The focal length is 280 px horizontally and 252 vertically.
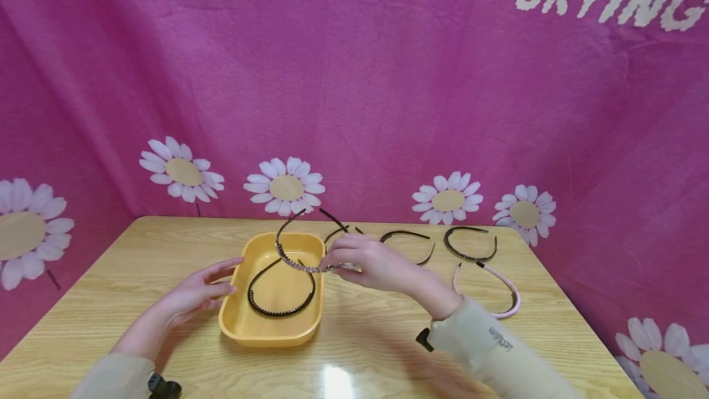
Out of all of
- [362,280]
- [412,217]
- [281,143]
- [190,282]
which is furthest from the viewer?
[412,217]

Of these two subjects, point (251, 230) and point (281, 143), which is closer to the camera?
point (281, 143)

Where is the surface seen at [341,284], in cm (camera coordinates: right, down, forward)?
(-1.8, 19.1, 56.7)

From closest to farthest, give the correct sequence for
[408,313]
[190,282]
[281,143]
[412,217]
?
[190,282] < [408,313] < [281,143] < [412,217]

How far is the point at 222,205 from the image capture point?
680mm

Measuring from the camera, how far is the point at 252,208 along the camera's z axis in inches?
27.07

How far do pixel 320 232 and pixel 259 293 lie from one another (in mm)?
219

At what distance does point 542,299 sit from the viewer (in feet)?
1.889

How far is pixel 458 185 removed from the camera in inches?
25.84

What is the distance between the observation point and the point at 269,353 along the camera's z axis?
0.458 metres

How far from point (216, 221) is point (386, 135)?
48.1 cm

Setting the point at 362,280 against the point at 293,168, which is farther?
the point at 293,168

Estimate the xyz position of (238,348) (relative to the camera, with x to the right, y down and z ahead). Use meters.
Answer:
(-0.185, 0.273, 0.458)

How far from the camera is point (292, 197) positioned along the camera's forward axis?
2.226 feet

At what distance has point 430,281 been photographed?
0.362 m

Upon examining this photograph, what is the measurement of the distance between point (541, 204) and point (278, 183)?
627 mm

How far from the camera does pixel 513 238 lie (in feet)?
2.354

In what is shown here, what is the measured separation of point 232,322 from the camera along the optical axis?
0.482 m

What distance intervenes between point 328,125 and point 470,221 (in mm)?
468

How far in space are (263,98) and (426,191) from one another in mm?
424

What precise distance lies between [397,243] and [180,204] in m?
0.540

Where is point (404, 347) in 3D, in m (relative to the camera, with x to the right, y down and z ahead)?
(0.092, 0.280, 0.475)

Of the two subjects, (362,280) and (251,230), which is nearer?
(362,280)
